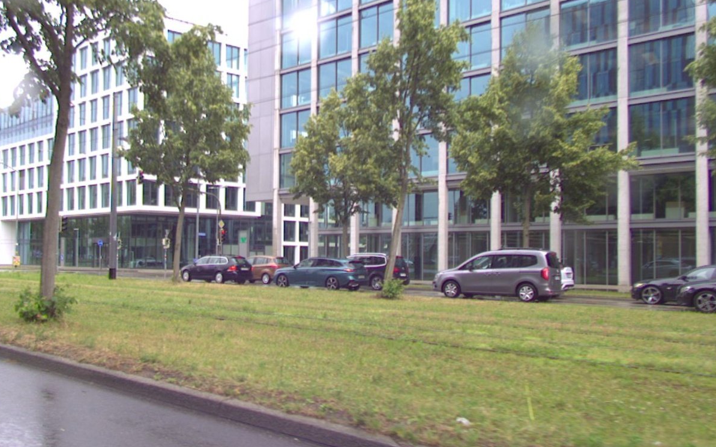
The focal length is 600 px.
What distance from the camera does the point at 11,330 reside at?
8.09m

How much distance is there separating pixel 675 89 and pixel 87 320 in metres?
35.2

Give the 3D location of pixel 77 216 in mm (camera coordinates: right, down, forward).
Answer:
(-34969, -944, 70759)

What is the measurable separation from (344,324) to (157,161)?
16.5 meters

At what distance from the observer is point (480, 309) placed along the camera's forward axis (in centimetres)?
1514

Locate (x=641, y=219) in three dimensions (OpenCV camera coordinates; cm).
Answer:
(1663, -19, 3859)

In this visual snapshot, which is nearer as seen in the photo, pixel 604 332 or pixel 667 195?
pixel 604 332

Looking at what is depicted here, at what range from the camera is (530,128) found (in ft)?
96.7

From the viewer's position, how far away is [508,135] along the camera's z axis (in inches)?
1116

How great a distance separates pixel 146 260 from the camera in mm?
68833

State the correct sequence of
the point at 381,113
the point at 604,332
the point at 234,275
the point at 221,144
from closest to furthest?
the point at 604,332 < the point at 381,113 < the point at 221,144 < the point at 234,275

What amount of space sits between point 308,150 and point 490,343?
25967 mm

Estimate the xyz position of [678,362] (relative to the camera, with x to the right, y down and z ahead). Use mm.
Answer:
(3813, 1633, 7829)

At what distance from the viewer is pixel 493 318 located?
41.9 ft

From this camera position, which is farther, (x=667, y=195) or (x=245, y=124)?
(x=667, y=195)

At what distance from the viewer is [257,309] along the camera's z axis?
43.9ft

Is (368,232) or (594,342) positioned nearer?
(594,342)

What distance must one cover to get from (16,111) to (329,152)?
28.8 m

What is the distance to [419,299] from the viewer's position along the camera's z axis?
1815cm

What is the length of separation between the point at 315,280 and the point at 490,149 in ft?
37.0

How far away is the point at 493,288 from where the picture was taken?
71.8 feet

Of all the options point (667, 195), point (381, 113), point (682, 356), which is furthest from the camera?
point (667, 195)

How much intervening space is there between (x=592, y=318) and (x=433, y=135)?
758cm
